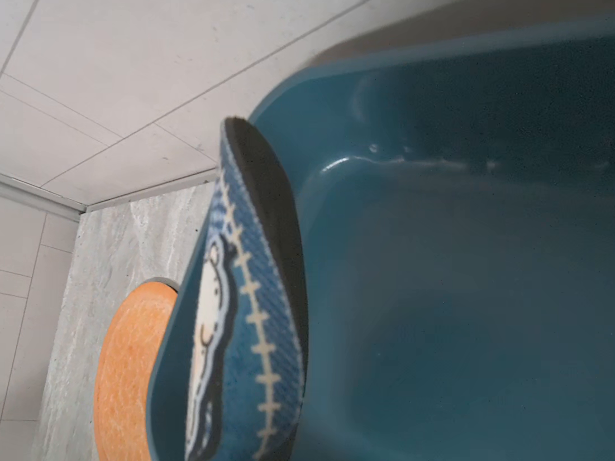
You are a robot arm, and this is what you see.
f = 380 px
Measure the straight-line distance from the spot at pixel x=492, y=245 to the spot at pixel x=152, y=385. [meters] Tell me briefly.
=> About 0.223 m apart.
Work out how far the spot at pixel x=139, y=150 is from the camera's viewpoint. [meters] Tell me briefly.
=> Approximately 0.401 m.
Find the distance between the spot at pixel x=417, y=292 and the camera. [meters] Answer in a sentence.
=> I'd estimate 0.227 m.
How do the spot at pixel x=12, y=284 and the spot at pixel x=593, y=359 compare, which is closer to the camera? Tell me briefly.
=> Going with the spot at pixel x=593, y=359.
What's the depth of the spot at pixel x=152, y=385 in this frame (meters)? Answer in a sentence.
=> The camera is 0.247 m from the spot at pixel x=152, y=385.
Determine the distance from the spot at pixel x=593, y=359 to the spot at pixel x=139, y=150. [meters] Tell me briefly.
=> Roughly 0.394 m.
